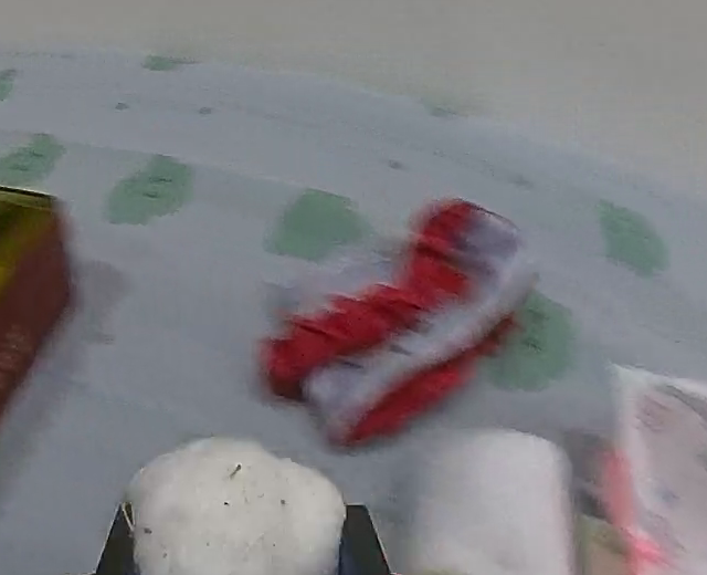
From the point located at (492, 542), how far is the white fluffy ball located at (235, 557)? approximately 12.0cm
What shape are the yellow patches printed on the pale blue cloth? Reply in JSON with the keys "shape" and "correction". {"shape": "roughly oval", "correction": "The patches on the cloth are green, not yellow."}
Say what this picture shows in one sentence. A blurry close view of a pale blue cloth with green patches, with a crumpled red and white item lying on it and a few other things around the edges.
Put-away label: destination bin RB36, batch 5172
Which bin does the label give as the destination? Bin RB36
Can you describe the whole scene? A pale blue-grey surface with green oval patches fills most of the view, and a plain pale area lies beyond it at the top. A red and white crumpled item lies near the middle, with part of a dark red and yellow box-like object at the left edge. Along the bottom are a white rounded thing with dark specks, a blurry white object, and part of a whitish item with pink on it at the right.
